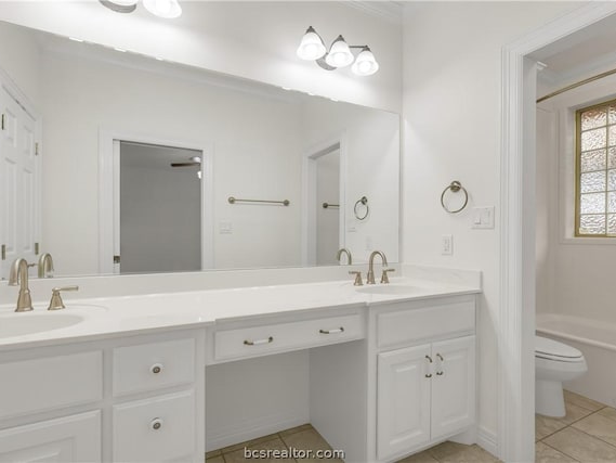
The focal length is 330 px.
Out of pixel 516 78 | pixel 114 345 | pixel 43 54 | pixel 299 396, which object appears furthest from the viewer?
pixel 299 396

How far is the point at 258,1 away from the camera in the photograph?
172cm

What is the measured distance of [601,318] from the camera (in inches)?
109

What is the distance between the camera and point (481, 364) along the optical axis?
5.80ft

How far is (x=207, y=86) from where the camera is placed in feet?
5.34

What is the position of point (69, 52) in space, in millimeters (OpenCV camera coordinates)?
(-1001, -750, 1338)

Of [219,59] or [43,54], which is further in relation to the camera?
[219,59]

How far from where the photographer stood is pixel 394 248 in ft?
7.17

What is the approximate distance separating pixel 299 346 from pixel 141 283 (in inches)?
30.4

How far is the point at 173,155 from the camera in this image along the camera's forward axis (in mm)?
1558

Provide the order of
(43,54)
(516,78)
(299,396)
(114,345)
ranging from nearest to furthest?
(114,345) < (43,54) < (516,78) < (299,396)

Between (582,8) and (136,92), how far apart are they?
1.94 m

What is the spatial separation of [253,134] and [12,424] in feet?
4.81

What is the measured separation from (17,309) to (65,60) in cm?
102

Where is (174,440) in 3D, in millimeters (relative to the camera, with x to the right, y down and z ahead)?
(-429, 671, 1039)

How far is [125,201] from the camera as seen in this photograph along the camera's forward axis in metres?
1.45

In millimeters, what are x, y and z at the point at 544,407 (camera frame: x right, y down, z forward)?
(1458, 1086, 2101)

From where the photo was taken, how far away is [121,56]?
1.43 m

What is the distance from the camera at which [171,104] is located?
1.55 metres

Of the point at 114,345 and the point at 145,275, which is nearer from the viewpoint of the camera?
the point at 114,345

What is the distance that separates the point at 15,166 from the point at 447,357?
6.81ft

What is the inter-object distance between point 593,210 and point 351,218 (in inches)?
91.7

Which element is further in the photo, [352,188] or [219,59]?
[352,188]
